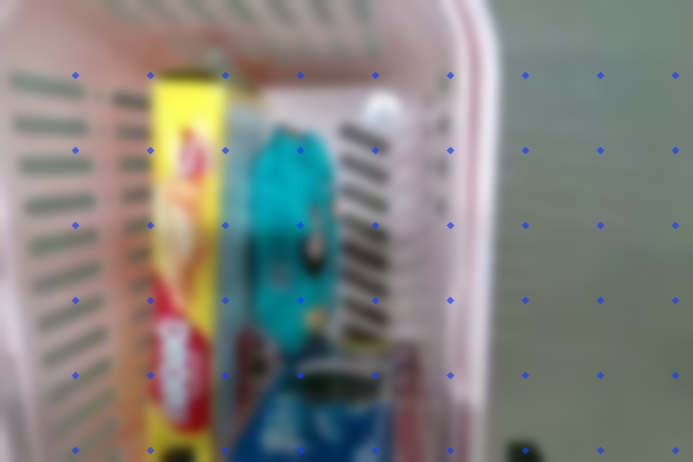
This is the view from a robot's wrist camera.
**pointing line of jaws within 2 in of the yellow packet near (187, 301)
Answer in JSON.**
{"estimate": false}

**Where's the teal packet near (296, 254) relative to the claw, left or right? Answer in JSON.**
{"estimate": "left"}

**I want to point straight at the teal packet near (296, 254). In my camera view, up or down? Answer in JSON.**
{"estimate": "up"}

